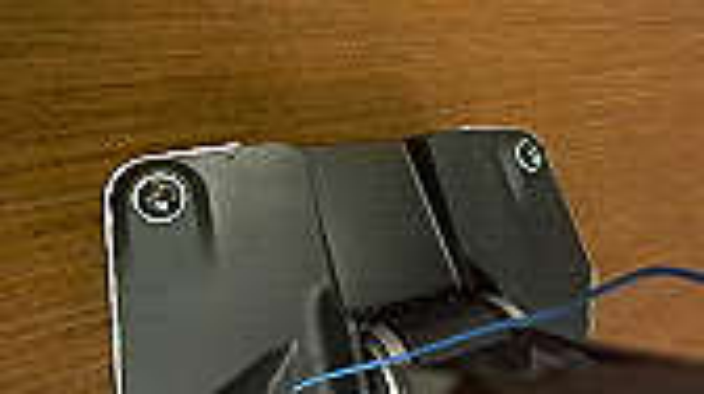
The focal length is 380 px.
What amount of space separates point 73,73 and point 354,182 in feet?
1.859

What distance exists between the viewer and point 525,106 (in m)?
0.986

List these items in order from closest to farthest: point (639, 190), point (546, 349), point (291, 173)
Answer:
point (546, 349) < point (291, 173) < point (639, 190)

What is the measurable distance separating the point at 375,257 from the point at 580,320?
0.334 m

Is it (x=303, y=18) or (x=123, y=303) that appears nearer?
(x=123, y=303)

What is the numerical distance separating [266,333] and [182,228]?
5.80 inches

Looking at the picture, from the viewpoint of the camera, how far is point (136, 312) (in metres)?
0.385

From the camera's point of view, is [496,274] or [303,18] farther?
[303,18]

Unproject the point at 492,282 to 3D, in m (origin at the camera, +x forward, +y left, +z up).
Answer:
(0.520, -0.193, -0.118)

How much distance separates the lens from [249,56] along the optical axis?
2.618 ft

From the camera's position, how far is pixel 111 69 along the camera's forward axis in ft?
2.334

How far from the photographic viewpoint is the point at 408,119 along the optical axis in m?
0.844

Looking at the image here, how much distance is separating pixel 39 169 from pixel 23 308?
0.742ft

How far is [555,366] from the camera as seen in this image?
0.281m

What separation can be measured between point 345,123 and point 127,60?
432 mm

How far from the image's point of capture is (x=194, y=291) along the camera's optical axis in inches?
16.03

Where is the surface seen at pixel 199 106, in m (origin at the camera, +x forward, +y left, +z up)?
(0.758, 0.305, 0.180)

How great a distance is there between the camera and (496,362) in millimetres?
329

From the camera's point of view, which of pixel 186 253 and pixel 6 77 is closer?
pixel 186 253

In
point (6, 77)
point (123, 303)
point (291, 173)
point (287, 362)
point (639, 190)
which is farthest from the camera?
point (639, 190)

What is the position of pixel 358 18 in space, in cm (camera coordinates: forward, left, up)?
(86.7, -1.5, 40.7)

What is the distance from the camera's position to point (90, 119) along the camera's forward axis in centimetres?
68.7

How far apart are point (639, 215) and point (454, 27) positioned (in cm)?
72.6
